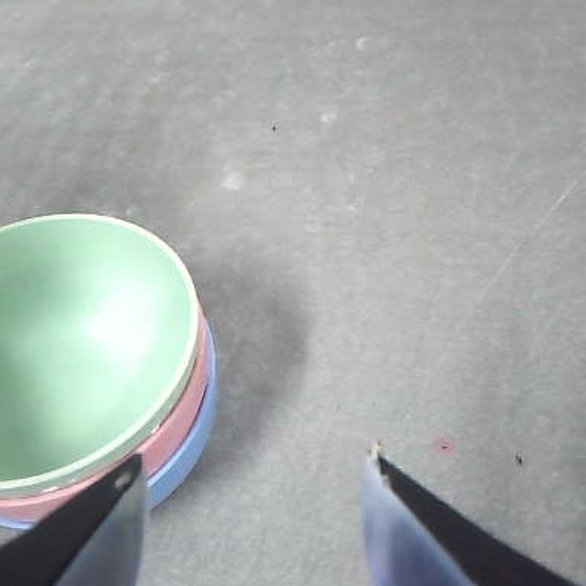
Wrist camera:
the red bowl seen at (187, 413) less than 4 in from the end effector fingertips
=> no
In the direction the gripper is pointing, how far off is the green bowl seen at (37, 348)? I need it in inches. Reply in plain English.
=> Roughly 10.2 in ahead of the tips.
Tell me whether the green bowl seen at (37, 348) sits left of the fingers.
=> yes
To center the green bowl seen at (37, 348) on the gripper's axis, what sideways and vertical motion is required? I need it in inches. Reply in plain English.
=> Go 4.9 in left and 2.9 in down.
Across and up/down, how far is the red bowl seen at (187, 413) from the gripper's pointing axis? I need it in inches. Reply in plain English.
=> You'd move 1.2 in left and 2.8 in down.
